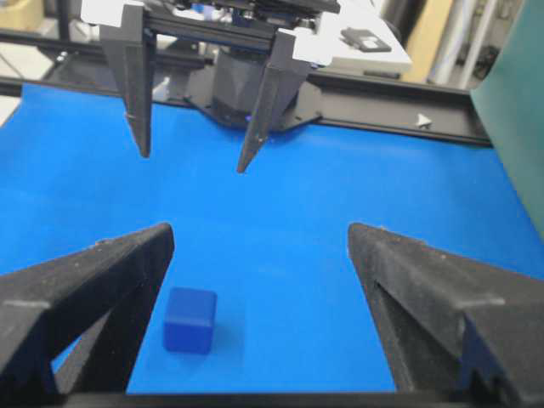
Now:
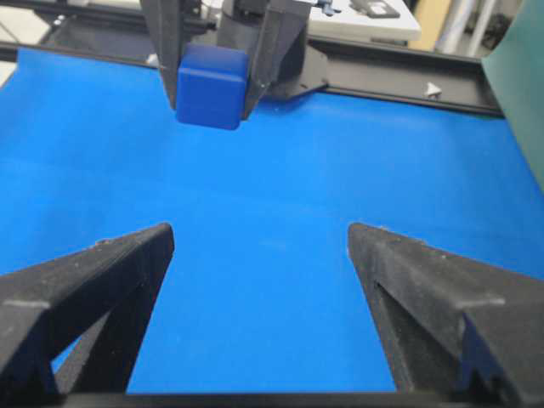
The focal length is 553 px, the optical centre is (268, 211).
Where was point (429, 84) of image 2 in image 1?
[420, 115]
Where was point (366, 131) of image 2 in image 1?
[359, 161]
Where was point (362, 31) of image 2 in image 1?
[355, 64]
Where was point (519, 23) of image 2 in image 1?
[506, 56]
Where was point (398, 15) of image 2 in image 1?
[390, 49]
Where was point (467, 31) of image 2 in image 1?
[458, 63]
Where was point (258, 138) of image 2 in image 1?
[254, 169]
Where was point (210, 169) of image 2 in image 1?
[207, 199]
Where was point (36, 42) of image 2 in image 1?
[39, 78]
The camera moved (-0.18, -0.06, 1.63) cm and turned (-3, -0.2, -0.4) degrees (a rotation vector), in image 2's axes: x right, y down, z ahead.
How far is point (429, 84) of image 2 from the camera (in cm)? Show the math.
In image 1: (420, 115)
Lens distortion: small
Without the rotation = (420, 115) rotated by (3, 0.2, 0.4) degrees = (424, 86)
Parallax in x = 424 - 429 = -5 px, too small to triangulate
Depth ≈ 84.6 cm
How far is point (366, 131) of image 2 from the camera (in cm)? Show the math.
In image 1: (359, 161)
Lens distortion: small
Without the rotation = (359, 161) rotated by (3, 0.2, 0.4) degrees = (362, 132)
Parallax in x = 362 - 366 = -4 px, too small to triangulate
Depth ≈ 72.4 cm
